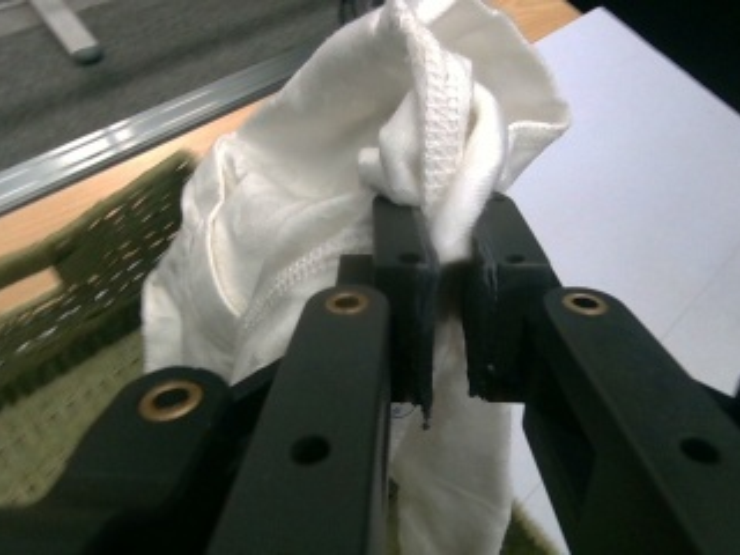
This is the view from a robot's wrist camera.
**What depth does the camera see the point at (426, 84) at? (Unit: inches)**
about 4.0 inches

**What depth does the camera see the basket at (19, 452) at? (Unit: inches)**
about 11.8 inches

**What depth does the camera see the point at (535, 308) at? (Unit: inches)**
about 3.2 inches

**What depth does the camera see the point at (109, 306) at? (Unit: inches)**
about 12.6 inches

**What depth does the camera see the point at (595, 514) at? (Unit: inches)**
about 2.5 inches

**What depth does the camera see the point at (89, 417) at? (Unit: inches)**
about 12.3 inches

